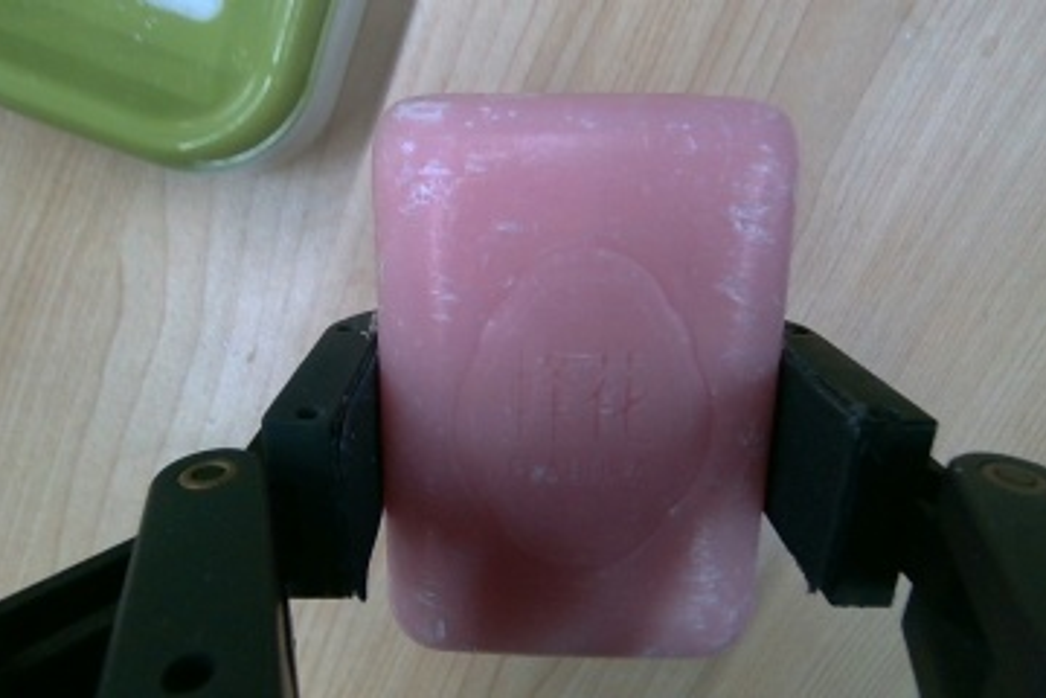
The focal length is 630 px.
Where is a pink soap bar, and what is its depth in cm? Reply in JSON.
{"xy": [582, 213], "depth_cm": 7.0}
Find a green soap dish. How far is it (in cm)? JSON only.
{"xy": [190, 79], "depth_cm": 12.5}
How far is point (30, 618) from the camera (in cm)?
6.2
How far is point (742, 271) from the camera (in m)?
0.071
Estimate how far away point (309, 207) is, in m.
0.142
